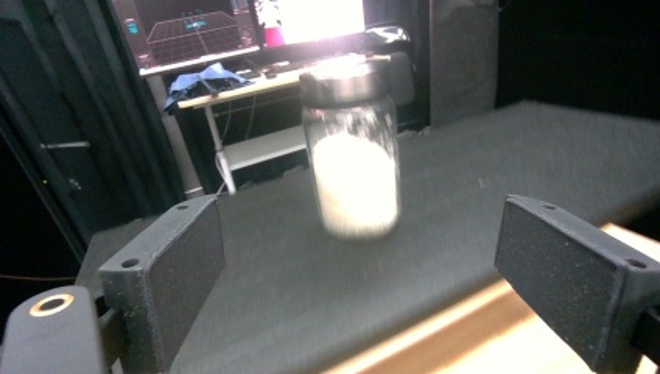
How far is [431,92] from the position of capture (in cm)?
150.2

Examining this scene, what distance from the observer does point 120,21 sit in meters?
1.465

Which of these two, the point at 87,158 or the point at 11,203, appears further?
the point at 87,158

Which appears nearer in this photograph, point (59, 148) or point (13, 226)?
point (13, 226)

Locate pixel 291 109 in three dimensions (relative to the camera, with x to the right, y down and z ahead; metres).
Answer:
(-0.219, -0.441, 1.928)

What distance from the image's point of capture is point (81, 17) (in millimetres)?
1557

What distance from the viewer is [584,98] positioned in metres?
1.091

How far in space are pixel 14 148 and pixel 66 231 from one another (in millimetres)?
323

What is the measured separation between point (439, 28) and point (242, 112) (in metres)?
1.074

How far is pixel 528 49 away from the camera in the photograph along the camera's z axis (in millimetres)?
1240

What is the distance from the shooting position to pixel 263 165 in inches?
84.68

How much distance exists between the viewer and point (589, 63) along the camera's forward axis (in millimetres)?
1053

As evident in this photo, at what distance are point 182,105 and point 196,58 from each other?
39.0 centimetres

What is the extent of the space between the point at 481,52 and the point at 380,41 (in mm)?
649

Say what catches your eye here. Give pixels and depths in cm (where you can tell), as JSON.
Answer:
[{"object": "monitor", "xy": [316, 16], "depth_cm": 171.6}, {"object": "jar", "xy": [352, 156]}]

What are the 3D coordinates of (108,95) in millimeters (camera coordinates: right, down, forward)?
(-1114, -459, 1683)

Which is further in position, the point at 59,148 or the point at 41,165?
the point at 59,148

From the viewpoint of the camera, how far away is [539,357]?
0.984 feet
